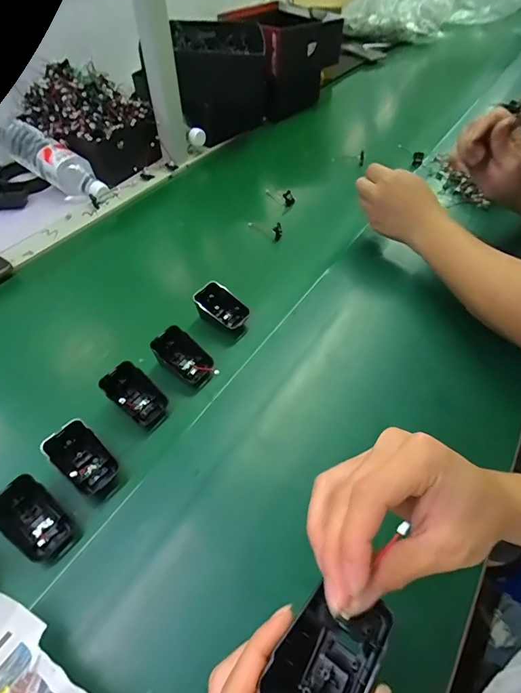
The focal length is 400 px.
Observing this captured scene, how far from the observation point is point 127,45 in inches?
32.74

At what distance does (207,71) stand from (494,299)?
69.1 cm

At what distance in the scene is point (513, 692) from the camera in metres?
0.325

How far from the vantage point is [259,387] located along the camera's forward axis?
464 mm

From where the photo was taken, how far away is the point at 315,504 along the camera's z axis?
0.233m

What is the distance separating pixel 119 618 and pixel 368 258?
0.557 metres

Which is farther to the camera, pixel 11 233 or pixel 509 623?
pixel 11 233

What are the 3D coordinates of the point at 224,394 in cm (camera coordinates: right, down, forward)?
(-4.1, 5.6, 45.9)

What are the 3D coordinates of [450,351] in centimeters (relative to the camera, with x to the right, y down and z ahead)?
(25.5, 0.8, 53.7)

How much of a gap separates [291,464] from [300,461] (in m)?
0.010

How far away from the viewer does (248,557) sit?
35.5 cm

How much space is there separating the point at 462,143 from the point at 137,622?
681 millimetres

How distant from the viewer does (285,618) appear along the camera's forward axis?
0.683 ft

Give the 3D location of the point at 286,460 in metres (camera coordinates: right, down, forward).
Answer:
(0.027, 0.116, 0.402)

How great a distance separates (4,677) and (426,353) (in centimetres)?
53.4

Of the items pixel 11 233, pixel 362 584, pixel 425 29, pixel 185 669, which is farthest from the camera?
pixel 425 29

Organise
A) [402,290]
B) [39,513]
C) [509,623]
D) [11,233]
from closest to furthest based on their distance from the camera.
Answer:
[39,513] → [509,623] → [402,290] → [11,233]

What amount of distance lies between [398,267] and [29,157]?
66.9 cm

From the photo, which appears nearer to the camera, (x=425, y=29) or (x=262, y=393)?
(x=262, y=393)

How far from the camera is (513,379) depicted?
1.643 ft

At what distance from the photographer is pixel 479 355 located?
52.5 cm

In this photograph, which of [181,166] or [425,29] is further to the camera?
[425,29]

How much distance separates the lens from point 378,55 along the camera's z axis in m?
1.275
